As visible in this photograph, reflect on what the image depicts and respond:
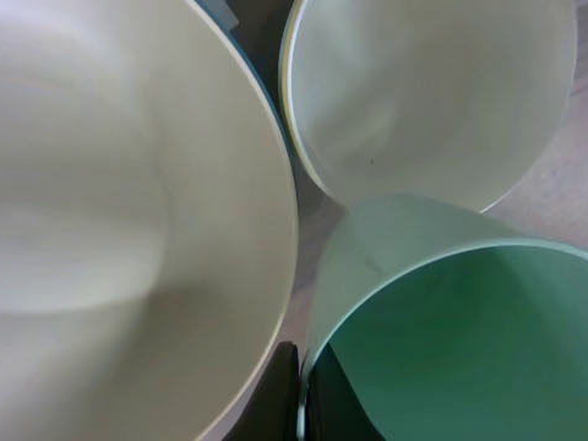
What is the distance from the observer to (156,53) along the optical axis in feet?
0.456

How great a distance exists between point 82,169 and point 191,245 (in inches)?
2.11

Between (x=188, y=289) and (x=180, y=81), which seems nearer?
(x=180, y=81)

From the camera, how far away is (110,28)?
138mm

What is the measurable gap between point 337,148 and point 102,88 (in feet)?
0.340

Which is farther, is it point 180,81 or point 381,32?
point 381,32

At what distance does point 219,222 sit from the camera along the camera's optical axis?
165mm

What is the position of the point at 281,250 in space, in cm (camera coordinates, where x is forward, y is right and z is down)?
(14.8, -0.5, 1.1)

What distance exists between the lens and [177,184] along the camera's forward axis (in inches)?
6.72

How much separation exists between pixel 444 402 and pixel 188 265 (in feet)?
0.375

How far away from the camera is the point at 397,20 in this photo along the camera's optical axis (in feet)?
0.600

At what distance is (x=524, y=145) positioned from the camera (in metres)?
0.172

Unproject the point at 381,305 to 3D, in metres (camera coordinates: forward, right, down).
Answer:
(0.166, 0.037, 0.036)

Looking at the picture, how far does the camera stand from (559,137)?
0.252 m

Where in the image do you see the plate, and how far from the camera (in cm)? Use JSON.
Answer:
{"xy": [86, 208], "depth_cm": 17.0}

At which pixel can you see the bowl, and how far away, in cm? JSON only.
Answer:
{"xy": [429, 98], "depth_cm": 19.2}

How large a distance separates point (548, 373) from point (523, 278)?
3.0 centimetres

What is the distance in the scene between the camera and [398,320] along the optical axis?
163 mm

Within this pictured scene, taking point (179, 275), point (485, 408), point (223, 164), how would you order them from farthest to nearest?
point (179, 275), point (223, 164), point (485, 408)
